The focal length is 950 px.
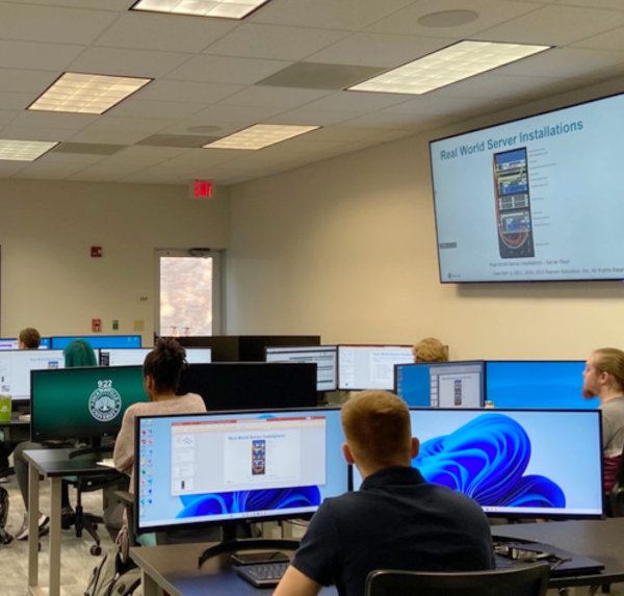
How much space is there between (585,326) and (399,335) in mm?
2083

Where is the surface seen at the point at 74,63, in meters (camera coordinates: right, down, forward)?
(-1.28, -1.26, 5.11)

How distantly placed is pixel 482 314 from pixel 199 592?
4709 mm

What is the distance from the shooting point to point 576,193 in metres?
5.62

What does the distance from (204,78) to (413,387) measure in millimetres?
2180

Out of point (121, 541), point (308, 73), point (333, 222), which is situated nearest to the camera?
point (121, 541)

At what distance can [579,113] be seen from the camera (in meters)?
5.50

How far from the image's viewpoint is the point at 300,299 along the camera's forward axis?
9375 mm

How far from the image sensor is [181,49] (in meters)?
4.81

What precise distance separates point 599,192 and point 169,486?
12.0 ft

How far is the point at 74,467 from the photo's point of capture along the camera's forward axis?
4.15 metres

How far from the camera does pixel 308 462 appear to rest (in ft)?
9.21

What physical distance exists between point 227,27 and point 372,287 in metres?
3.95

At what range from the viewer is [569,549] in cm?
272

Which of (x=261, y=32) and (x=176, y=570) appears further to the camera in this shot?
(x=261, y=32)

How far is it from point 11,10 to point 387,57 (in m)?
1.92

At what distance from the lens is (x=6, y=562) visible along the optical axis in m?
4.98

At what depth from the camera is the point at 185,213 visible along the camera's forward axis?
10703 mm

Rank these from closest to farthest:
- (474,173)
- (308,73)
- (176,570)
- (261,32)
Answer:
(176,570), (261,32), (308,73), (474,173)

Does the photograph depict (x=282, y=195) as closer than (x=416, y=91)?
No

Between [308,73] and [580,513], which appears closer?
[580,513]

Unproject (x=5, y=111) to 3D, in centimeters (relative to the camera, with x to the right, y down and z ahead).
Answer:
(-208, -126, 646)

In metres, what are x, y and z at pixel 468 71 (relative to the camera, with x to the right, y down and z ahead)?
(0.89, -1.29, 5.42)
